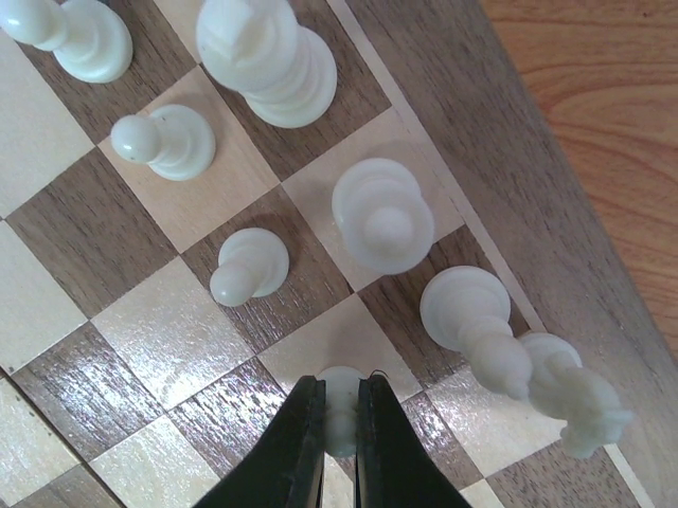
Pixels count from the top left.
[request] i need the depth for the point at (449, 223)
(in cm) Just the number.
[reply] 9.4
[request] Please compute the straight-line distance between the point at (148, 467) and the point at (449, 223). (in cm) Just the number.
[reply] 10.2
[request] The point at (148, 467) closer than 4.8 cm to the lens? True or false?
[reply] false
